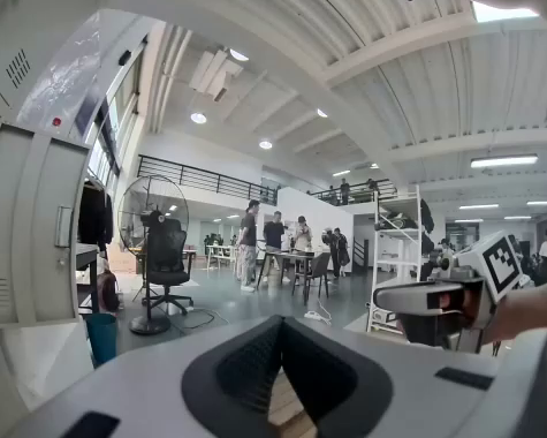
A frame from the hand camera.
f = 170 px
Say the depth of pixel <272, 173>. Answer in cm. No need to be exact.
~710 centimeters

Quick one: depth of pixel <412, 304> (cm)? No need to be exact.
~15 centimeters

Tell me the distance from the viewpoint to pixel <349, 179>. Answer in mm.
~6487 millimeters

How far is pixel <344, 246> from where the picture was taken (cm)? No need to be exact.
~465 centimeters

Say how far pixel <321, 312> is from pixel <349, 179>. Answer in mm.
~5734 millimeters

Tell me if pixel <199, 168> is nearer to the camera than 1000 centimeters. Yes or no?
yes

